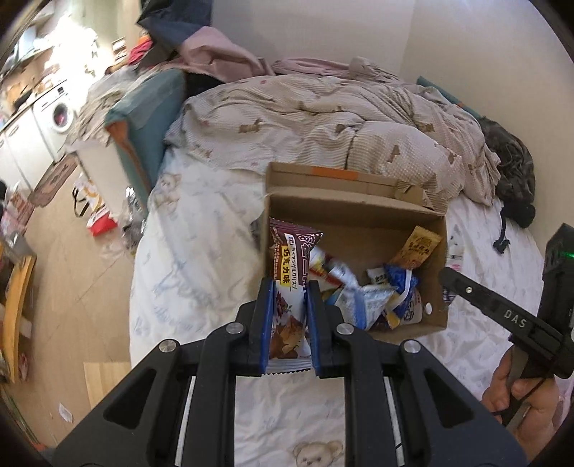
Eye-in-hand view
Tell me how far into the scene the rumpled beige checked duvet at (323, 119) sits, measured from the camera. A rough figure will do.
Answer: 0.57 metres
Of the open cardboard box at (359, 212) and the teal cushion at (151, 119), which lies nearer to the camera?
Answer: the open cardboard box
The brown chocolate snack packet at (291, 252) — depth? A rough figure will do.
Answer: 0.12 metres
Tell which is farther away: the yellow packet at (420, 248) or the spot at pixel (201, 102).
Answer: the spot at pixel (201, 102)
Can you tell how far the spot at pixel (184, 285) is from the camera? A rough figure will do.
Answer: 0.34 metres
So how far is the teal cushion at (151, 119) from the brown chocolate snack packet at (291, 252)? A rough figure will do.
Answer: 0.52 metres
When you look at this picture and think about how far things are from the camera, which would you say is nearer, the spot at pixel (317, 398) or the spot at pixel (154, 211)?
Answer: the spot at pixel (317, 398)
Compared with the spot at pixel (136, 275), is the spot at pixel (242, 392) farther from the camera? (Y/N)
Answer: N
